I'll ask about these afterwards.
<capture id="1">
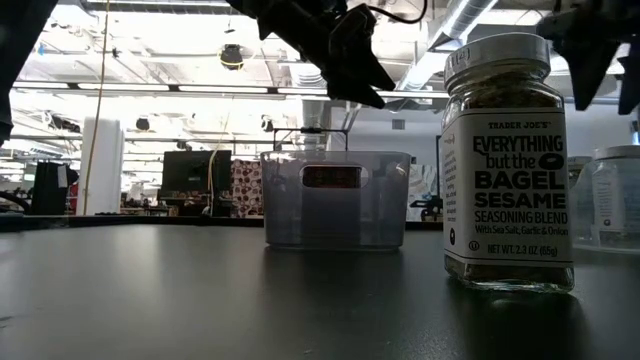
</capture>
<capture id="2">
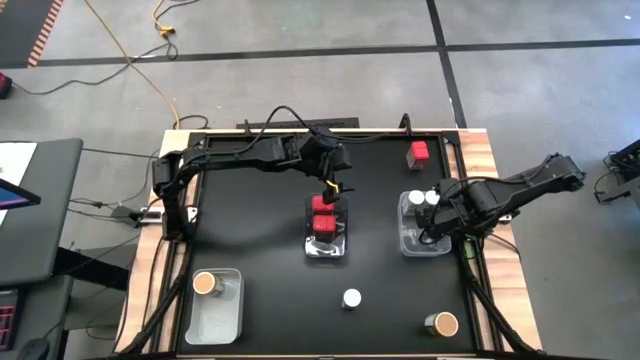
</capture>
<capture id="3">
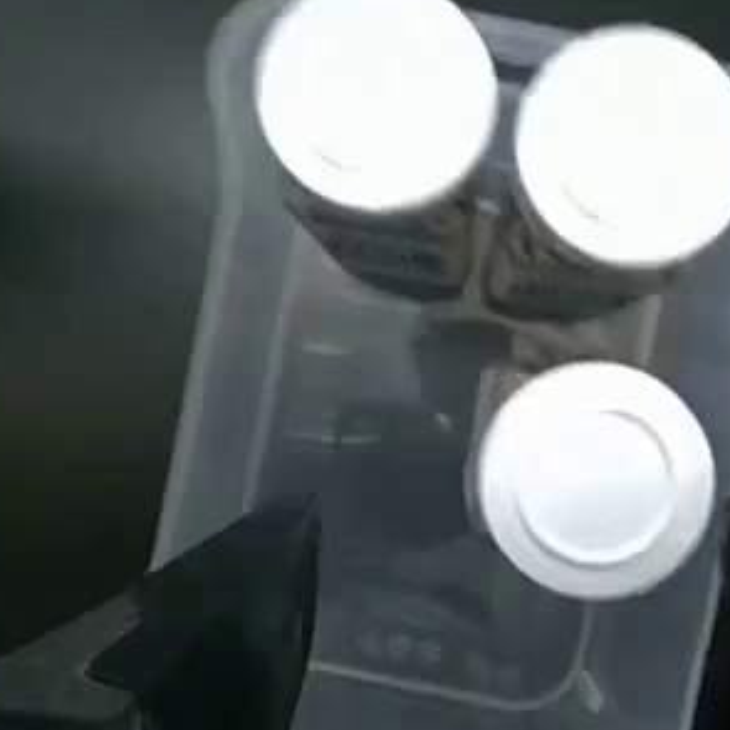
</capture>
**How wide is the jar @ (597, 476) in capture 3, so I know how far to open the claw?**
0.043 meters

